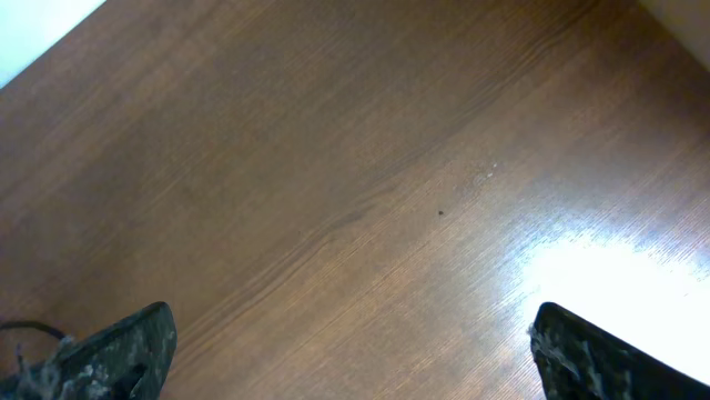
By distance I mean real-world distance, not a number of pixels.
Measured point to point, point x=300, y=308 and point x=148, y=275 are 190 millimeters apart.
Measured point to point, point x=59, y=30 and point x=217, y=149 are 254 millimeters apart.
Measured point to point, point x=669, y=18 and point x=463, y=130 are 281 millimeters apart.
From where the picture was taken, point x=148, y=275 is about 436 millimeters away.
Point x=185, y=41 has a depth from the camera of 452 millimeters.
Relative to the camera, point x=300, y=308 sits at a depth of 428 millimeters.
